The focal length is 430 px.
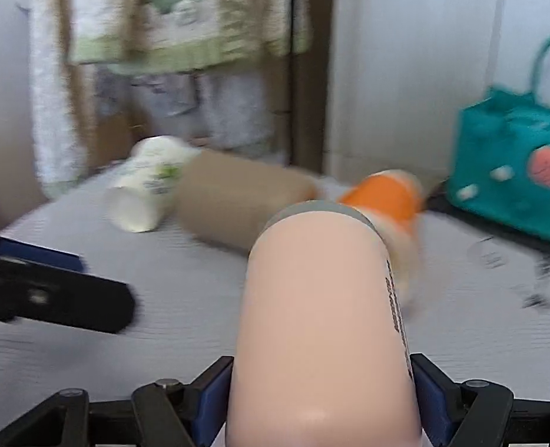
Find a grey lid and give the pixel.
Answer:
(322,207)

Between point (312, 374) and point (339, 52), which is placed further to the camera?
point (339, 52)

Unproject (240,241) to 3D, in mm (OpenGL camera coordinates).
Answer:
(-26, -13, -329)

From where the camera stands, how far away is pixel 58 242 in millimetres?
377

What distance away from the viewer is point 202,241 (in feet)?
1.224

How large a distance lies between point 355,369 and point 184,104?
51.78 inches

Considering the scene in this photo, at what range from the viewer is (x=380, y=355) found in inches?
4.26

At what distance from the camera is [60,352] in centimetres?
26.3

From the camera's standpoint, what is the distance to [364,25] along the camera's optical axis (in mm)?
836

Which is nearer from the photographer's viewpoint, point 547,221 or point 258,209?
point 258,209

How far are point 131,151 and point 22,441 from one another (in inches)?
60.36

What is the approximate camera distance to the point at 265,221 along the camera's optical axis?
31.2 cm

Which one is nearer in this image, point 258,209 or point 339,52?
point 258,209

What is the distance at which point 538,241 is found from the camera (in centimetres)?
66.2

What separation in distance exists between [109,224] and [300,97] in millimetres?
862

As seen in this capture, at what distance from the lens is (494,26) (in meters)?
0.702

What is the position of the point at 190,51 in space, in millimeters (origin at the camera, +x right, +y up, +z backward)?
(-151, 301, -718)

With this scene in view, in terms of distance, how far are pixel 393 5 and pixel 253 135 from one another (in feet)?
1.552
